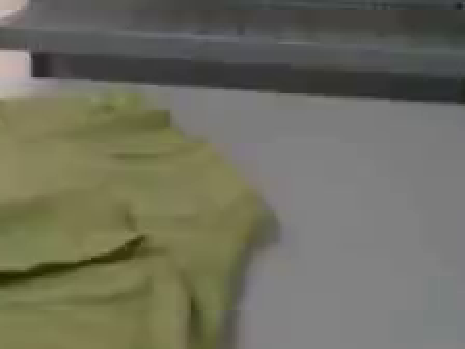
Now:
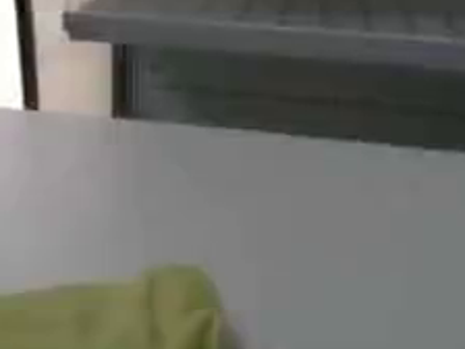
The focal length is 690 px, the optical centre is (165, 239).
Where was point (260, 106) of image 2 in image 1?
hidden
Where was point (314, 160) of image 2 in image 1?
[149, 95]
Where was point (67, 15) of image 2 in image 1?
out of view
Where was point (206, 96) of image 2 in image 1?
hidden
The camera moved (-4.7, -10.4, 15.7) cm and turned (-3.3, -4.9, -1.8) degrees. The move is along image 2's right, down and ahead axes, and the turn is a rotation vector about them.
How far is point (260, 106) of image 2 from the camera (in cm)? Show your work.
Same point in image 1: hidden, so can't triangulate
Estimated depth ≈ 133.7 cm
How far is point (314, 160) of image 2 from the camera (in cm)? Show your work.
Same point in image 1: (149, 95)
Lens distortion: small
Without the rotation = (149, 95) rotated by (3.3, 4.9, 1.8) degrees = (214, 53)
Disparity in y = 53 - 160 = -107 px
Pixels from centre = 53 - 239 = -186 px
Depth = (focal length * move down - pixels from centre * move ahead) / disparity = (690 * (-10.4) - (-186) * 15.7) / (-107) = (-7176 - (-2920.2)) / (-107) = -4255.8 / (-107) = 39.8 cm
